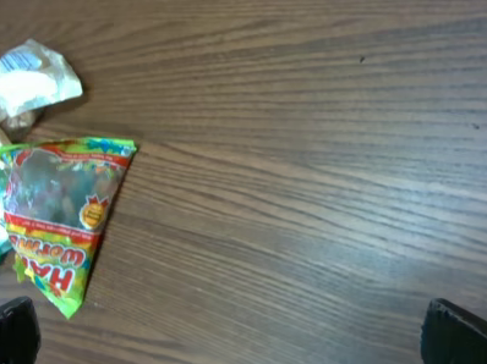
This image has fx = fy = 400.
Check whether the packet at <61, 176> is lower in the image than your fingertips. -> No
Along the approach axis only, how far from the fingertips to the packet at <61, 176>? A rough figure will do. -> About 0.26 m
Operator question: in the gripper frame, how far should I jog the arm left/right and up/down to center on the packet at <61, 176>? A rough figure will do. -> Left by 0.15 m and down by 0.08 m
